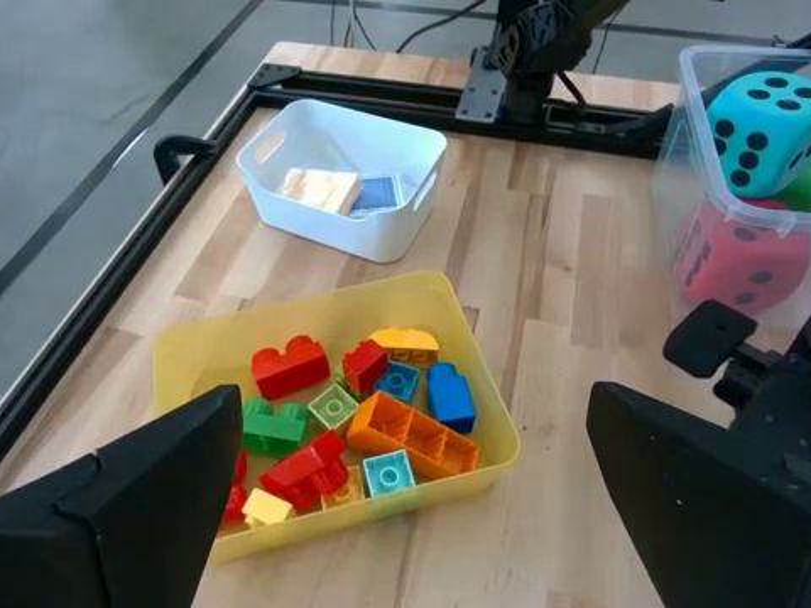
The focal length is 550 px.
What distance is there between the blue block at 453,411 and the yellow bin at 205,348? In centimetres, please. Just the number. 22.2
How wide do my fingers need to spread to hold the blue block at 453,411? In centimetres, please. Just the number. 3.6
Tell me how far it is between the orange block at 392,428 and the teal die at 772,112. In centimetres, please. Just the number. 40.7
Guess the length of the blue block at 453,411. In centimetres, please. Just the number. 5.8
